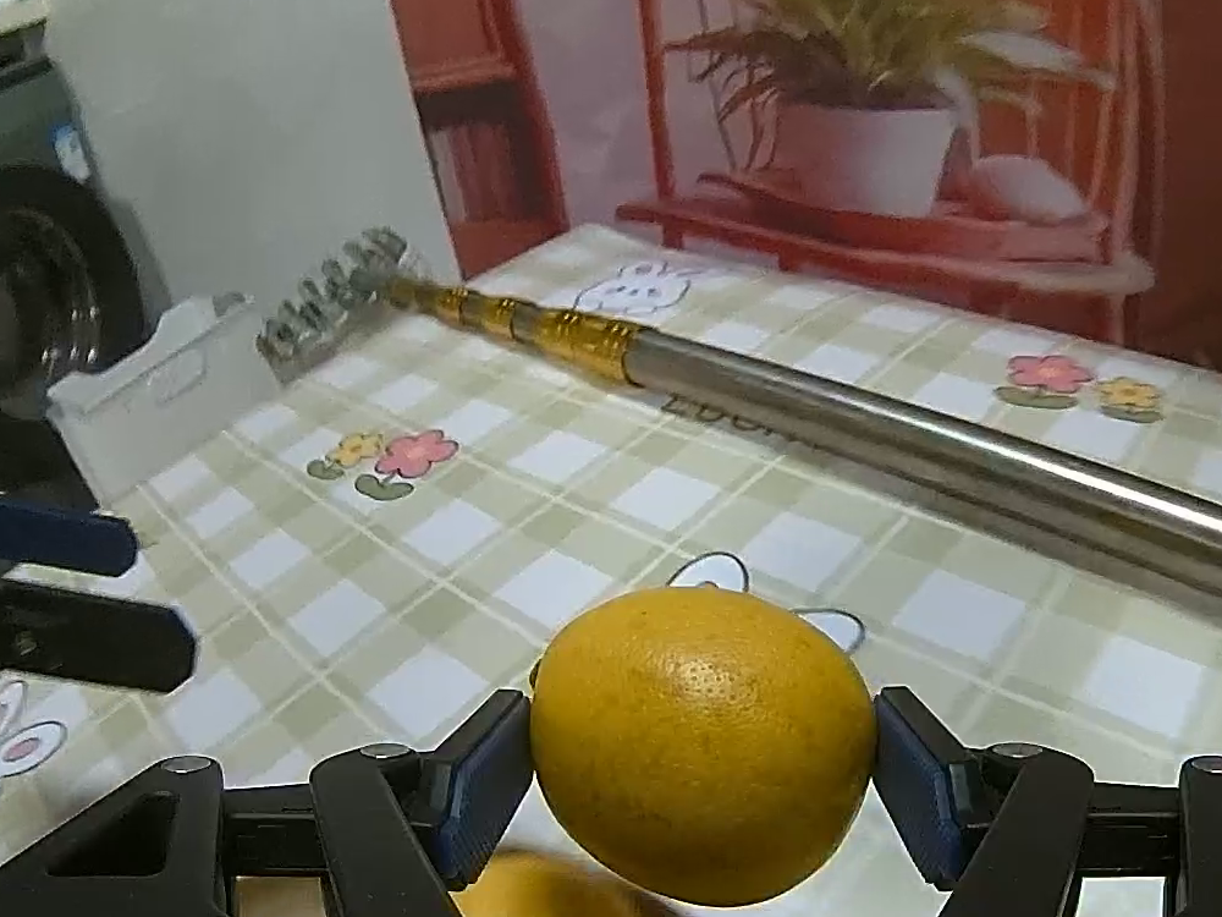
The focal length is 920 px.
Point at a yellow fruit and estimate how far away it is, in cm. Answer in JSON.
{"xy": [699, 729], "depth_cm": 13.0}
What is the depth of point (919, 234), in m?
0.668
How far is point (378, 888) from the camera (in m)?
0.068
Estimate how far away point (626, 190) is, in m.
0.812
